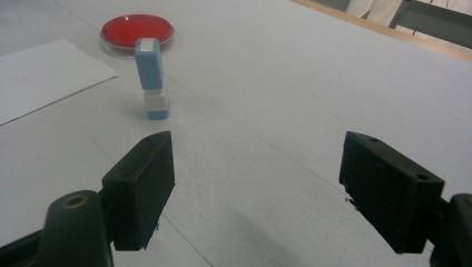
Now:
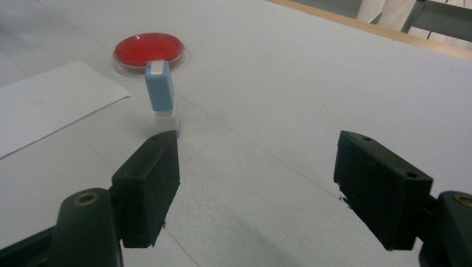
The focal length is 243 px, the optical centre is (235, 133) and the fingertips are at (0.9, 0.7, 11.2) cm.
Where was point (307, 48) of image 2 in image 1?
[298, 37]
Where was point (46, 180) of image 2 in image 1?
[30, 157]
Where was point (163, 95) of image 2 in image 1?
[152, 73]
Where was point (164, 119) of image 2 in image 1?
[153, 98]
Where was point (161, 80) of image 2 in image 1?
[151, 58]
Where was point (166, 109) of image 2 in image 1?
[155, 88]
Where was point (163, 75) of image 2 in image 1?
[153, 52]
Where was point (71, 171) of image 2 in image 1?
[57, 149]
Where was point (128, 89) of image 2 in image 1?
[116, 70]
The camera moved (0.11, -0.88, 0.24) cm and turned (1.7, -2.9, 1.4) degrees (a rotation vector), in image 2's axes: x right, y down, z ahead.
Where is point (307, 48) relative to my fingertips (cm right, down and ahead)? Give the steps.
In image 1: (298, 37)
Lens distortion: small
With the camera's turn undone = (298, 37) rotated by (-1.7, 2.9, -1.4) degrees = (308, 42)
Shift in y = 42 − 48 = -6 px, too small to triangulate
Depth ≈ 32.3 cm
Right of the camera = (x − centre x) × depth ÷ focal length = (307 − 235) × 32.3 ÷ 243 = 9.6 cm
Down from the camera = (y − centre y) × depth ÷ focal length = (48 − 133) × 32.3 ÷ 243 = -11.3 cm
Offset = (right, down, depth) − fingertips = (9.6, -11.3, 32.3) − (0.9, 0.7, 11.2) = (8.7, -12.0, 21.1) cm
Between the fingers? no
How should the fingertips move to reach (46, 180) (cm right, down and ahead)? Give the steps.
In image 1: (30, 157)
Lens distortion: small, but the shift is too small to rely on once the turn is undone
Depth ≈ 17.0 cm
Right of the camera ≈ -13.4 cm
Down from the camera ≈ 3.4 cm
Offset = (right, down, depth) − fingertips = (-13.4, 3.4, 17.0) − (0.9, 0.7, 11.2) = (-14.3, 2.7, 5.8) cm
Between the fingers? no
